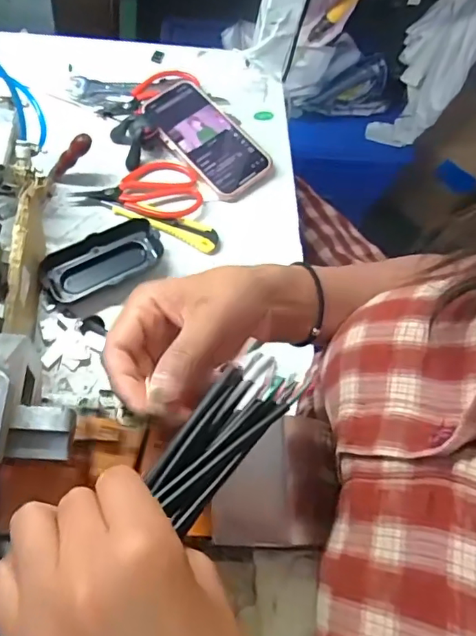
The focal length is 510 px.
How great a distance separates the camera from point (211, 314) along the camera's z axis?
274 millimetres

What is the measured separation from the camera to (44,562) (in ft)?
0.626

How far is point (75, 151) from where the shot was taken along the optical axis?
450 millimetres

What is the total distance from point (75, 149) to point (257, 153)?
195mm

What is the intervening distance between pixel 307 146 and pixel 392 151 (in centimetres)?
18.7

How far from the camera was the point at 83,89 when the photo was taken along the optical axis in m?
0.532

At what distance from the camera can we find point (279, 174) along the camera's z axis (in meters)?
0.540

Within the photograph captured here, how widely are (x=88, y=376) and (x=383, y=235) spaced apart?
1077 millimetres

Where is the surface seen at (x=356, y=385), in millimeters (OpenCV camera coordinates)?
(60, 31, 290)

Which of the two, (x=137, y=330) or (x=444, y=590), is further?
(x=137, y=330)

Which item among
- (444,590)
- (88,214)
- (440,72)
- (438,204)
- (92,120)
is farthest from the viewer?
(438,204)

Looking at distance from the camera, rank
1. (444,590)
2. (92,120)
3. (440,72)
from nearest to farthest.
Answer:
(444,590), (92,120), (440,72)

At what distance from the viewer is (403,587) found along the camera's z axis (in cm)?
23.1

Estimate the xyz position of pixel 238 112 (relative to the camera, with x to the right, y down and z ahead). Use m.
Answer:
(0.000, -0.244, 0.564)

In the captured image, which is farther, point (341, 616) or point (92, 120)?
point (92, 120)

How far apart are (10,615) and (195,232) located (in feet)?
1.167

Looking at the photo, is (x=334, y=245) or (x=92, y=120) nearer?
(x=92, y=120)

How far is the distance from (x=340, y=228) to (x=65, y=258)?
1.251 ft

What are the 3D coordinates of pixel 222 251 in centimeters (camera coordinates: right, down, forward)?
(-1.8, -6.9, 49.6)

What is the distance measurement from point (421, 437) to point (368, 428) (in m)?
0.028

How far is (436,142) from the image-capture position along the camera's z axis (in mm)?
1113

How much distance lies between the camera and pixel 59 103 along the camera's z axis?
52.9 cm

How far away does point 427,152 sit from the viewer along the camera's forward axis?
1.137 metres
